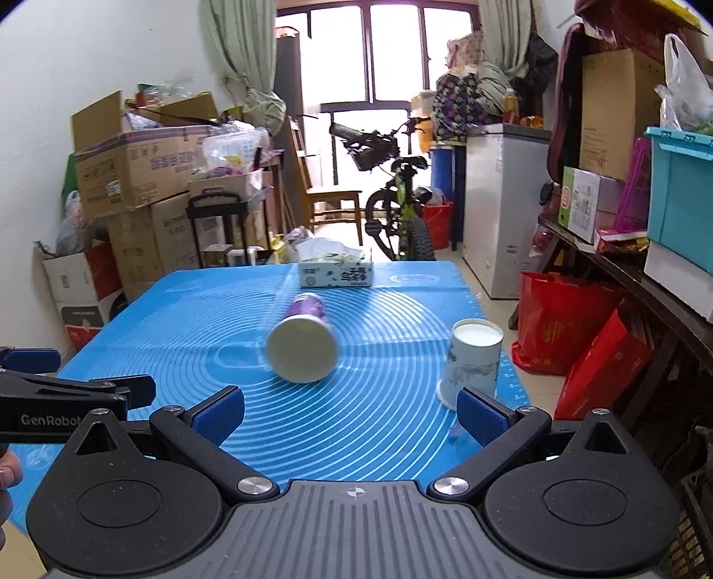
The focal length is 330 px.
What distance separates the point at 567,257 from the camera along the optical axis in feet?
3.63

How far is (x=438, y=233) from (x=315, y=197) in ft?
2.83

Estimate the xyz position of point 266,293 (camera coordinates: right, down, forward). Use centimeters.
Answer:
(-16.8, -3.7, 60.4)

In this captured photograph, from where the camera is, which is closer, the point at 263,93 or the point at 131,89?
the point at 131,89

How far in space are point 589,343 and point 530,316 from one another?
0.23 metres

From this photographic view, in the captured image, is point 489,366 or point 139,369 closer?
point 489,366

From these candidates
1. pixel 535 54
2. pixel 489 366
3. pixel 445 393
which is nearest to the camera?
pixel 489 366

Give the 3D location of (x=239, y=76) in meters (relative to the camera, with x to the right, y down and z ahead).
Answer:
(-0.699, -1.420, 1.530)

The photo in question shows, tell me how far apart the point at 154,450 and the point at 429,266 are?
2.188 ft

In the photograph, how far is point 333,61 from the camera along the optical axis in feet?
8.04

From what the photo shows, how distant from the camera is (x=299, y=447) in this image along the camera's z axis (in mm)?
293

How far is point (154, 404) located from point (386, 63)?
129.83 inches

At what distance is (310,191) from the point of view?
200.7 centimetres

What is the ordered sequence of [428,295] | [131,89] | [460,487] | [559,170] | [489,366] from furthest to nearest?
[131,89], [559,170], [428,295], [489,366], [460,487]

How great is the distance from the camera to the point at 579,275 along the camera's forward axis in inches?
41.24

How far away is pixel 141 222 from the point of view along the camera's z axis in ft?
2.78

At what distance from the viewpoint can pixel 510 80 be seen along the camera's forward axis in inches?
56.74

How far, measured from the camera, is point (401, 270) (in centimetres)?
67.2

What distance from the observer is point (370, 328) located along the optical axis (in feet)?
1.58

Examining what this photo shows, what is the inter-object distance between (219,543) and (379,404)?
31.3 cm

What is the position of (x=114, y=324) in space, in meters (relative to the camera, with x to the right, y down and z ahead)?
(-0.470, 0.020, 0.523)

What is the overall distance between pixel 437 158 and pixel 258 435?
7.552ft

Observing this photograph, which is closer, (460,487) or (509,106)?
(460,487)
